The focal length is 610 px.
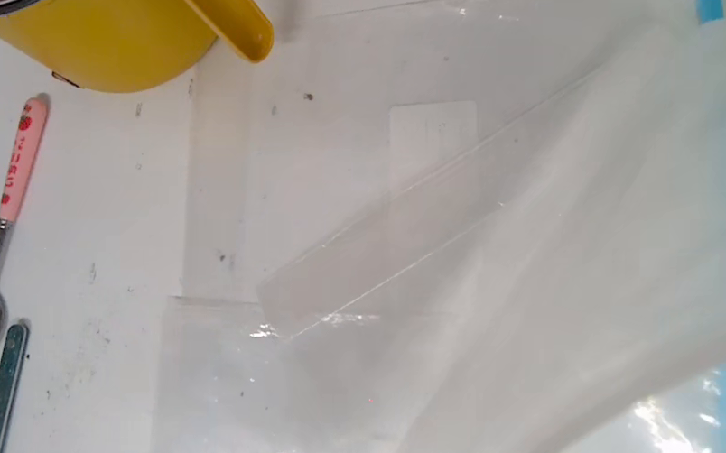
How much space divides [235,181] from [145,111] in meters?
0.08

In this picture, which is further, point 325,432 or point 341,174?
point 341,174

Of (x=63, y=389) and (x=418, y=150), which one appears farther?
(x=63, y=389)

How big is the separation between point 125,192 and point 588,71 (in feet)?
0.98

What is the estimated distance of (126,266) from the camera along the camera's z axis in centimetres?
39.8

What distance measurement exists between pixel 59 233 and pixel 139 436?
14.1 cm

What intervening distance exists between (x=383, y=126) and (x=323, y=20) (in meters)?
0.08

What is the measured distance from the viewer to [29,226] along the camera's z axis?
0.42 metres

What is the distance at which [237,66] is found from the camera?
408 millimetres

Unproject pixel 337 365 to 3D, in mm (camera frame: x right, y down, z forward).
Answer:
(-15, 76, 352)

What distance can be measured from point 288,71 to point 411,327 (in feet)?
0.57

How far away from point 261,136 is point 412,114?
97 millimetres

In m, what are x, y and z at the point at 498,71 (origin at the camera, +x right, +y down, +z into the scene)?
(0.081, -0.085, 0.365)

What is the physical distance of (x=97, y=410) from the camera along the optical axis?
1.253 feet

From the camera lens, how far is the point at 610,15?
355 millimetres

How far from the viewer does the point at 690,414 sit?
0.993ft

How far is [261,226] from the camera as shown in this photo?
0.38 meters

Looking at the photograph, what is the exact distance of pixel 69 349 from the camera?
1.297ft

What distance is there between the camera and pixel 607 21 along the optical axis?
35.5 cm

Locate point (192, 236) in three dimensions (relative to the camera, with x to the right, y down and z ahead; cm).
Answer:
(-10.8, 0.7, 39.0)
